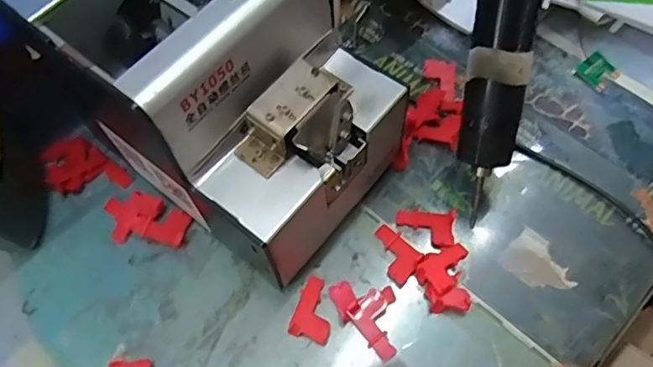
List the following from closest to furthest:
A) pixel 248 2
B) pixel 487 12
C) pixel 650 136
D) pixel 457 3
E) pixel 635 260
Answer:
pixel 248 2 < pixel 487 12 < pixel 635 260 < pixel 650 136 < pixel 457 3

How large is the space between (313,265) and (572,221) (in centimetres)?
17.1

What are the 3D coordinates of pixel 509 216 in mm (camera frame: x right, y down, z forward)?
(121, 22, 347)

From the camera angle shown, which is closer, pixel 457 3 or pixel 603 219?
pixel 603 219

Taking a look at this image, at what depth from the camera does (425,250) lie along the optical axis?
338 mm

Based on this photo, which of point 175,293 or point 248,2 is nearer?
point 248,2

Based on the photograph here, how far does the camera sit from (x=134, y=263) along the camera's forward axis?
341 millimetres

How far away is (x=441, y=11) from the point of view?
1.364 feet

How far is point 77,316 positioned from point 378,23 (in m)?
0.31

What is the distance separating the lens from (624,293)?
12.72 inches

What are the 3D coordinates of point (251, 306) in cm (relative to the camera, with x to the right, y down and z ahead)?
(-4.7, 7.6, 32.7)

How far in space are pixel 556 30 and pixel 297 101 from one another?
10.05 inches

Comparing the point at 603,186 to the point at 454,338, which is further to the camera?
the point at 603,186

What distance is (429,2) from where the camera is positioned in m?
0.42

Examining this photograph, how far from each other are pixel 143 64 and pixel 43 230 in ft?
0.62

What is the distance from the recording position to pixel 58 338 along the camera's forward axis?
12.69 inches

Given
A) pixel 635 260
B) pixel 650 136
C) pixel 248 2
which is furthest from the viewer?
pixel 650 136

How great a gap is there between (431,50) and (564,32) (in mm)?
103

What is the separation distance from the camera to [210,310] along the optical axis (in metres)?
0.33

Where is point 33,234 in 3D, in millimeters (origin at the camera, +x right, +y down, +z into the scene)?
(-192, 33, 345)

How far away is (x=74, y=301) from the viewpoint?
33.2cm

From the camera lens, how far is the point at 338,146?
0.941 ft

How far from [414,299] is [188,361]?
141mm
